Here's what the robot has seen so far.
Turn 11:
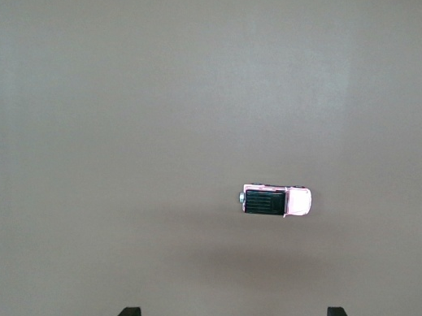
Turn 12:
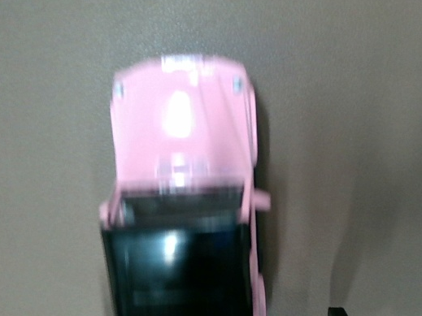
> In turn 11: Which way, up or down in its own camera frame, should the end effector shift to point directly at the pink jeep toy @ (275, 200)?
up
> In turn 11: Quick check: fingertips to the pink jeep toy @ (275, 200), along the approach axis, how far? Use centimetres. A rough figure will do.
41
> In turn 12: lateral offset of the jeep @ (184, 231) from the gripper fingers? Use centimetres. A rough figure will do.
left 1
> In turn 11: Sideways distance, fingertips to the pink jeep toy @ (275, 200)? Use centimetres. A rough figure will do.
right 5
